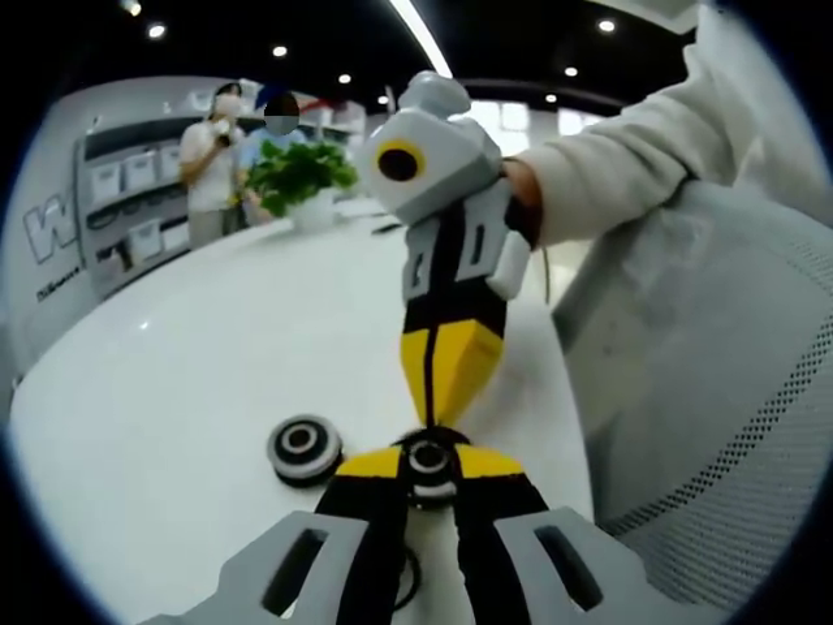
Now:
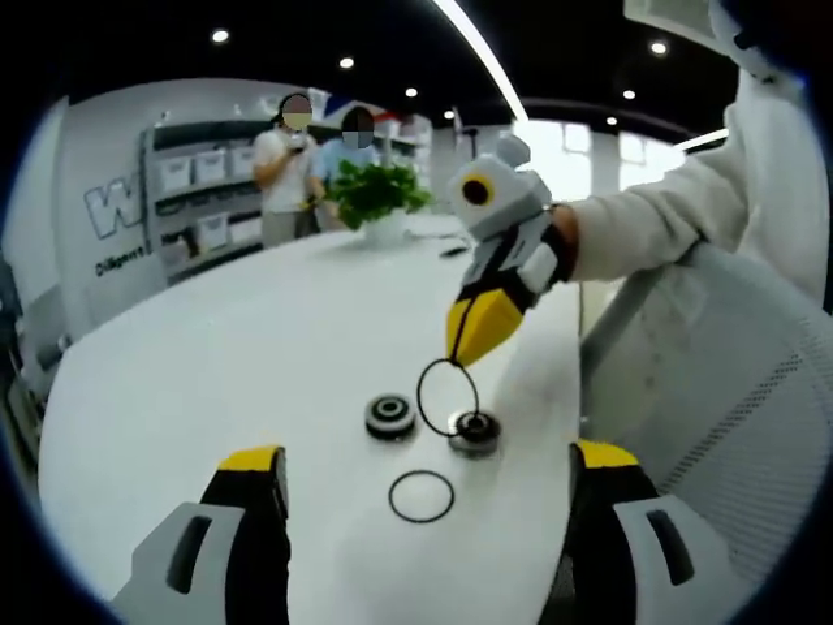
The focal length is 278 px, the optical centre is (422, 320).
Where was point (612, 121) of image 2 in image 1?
[551, 99]
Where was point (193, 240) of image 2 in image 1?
[126, 252]
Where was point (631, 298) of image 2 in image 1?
[611, 255]
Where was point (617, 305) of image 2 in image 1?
[593, 263]
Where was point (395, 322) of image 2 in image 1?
[315, 312]
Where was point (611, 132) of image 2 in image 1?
[549, 109]
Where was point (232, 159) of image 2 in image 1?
[161, 160]
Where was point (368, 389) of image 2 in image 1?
[278, 409]
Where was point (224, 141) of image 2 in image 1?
[155, 143]
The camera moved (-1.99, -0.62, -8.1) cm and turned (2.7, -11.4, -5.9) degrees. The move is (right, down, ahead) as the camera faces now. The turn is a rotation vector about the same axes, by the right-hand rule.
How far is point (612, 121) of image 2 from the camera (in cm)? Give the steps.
Same point in image 1: (551, 99)
Lens distortion: too large to triangulate
Depth by eye ≈ 307.9 cm
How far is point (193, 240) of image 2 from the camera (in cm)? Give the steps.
Same point in image 1: (126, 252)
Lens distortion: too large to triangulate
Depth by eye ≈ 168.5 cm
